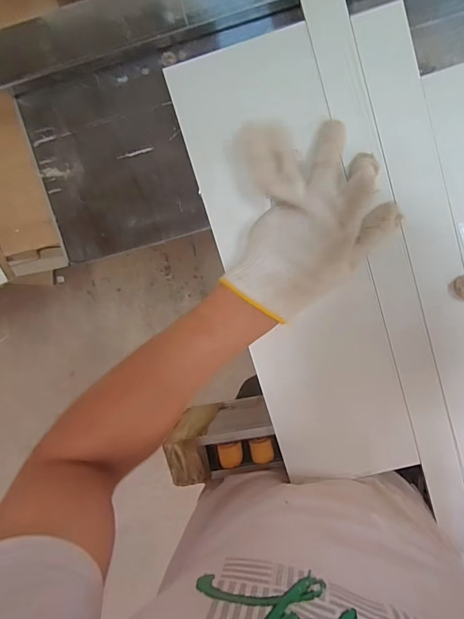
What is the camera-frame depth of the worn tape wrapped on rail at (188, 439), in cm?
49.7
